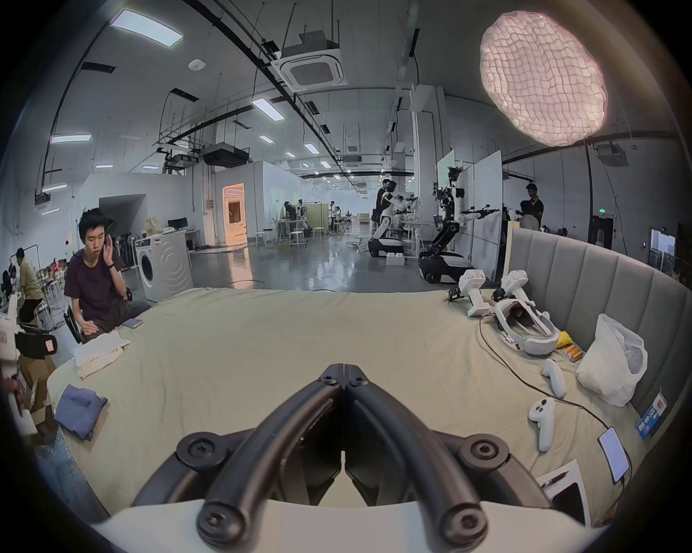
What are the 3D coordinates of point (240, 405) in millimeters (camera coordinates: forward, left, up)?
(355, 233, -285)

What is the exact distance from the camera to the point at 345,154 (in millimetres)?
6912

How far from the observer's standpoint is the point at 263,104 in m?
2.957

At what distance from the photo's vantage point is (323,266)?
140.27 inches

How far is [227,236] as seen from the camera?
651.5 cm

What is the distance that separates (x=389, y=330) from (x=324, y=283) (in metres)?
2.072

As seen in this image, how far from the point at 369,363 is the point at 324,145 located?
745.1cm

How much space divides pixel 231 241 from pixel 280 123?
4396 millimetres

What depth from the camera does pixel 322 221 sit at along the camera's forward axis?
6448 mm

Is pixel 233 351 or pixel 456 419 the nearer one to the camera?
pixel 456 419

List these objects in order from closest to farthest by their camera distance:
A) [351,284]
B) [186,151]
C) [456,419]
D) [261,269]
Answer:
[456,419] → [351,284] → [261,269] → [186,151]

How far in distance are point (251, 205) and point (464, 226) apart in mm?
6345

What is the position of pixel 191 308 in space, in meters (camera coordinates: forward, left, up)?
(0.807, 0.754, -0.155)

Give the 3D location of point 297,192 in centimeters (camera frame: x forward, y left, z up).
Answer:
(721.0, 183.5, 319.1)

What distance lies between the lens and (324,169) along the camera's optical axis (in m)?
6.773

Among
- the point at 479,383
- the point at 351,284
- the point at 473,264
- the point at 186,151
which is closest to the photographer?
the point at 479,383

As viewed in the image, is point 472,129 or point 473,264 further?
point 472,129

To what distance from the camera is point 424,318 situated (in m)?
0.738

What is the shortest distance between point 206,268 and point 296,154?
5.293 meters

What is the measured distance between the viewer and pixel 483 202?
240.0cm

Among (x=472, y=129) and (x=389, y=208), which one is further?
(x=472, y=129)

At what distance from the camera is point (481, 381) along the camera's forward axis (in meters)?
0.397

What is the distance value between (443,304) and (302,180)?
713.1 centimetres
